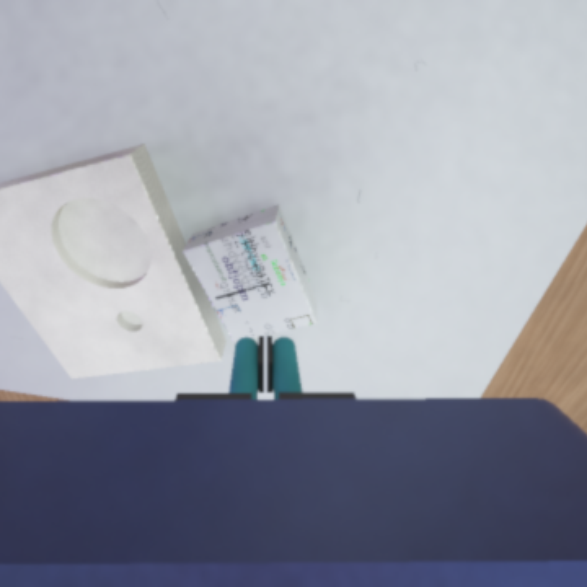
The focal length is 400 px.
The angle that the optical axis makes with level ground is 55 degrees.
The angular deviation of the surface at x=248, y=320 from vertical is 90 degrees.
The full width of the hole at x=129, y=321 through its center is 16 mm.
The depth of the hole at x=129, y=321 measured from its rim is 7 mm.
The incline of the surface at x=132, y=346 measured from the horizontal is 0 degrees.
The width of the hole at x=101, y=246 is 53 mm.
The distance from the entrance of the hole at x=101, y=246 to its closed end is 7 mm.
